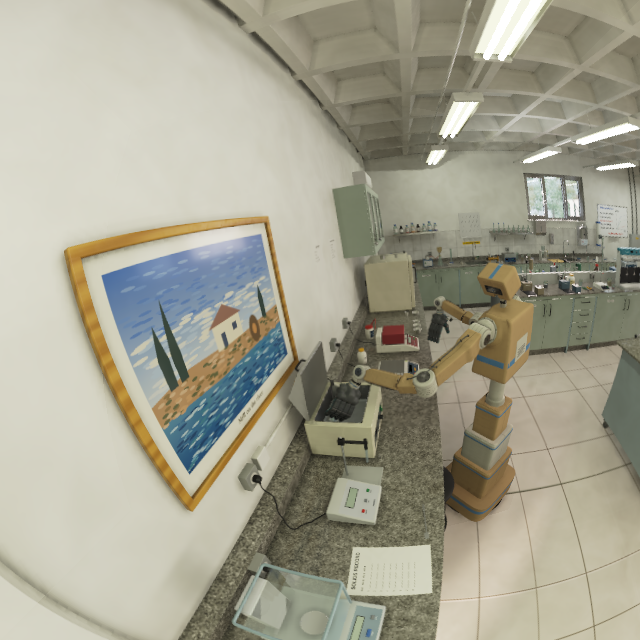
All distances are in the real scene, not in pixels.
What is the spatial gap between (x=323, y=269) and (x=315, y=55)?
178.8cm

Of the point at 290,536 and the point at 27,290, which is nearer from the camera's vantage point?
the point at 27,290

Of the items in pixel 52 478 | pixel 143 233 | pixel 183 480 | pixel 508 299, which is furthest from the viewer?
pixel 508 299

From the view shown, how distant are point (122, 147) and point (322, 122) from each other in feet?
8.439

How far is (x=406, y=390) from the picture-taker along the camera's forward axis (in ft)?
3.771

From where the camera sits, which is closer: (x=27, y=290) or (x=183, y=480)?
(x=27, y=290)

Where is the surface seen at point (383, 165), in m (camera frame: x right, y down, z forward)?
(1.374, -3.344, 5.324)

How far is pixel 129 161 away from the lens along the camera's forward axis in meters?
0.542

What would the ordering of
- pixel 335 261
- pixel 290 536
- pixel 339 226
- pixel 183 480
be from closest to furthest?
pixel 183 480
pixel 290 536
pixel 335 261
pixel 339 226

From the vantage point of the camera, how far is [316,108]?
7.427ft

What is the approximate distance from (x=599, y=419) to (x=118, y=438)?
145.21 inches

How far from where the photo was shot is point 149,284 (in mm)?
632

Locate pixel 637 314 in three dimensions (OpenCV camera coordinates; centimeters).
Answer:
(494.6, -8.6, 230.9)

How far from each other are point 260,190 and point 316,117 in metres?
1.701

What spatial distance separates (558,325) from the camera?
2889 millimetres

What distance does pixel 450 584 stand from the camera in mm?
1052

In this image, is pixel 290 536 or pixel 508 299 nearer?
pixel 290 536

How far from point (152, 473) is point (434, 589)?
974 mm

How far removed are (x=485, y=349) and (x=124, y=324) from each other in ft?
4.812

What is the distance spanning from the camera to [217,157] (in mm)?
910

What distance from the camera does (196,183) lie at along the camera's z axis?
0.811m

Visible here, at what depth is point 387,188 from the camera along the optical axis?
18.028 feet

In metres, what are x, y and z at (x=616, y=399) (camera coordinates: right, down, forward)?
(2.744, 0.736, 1.459)
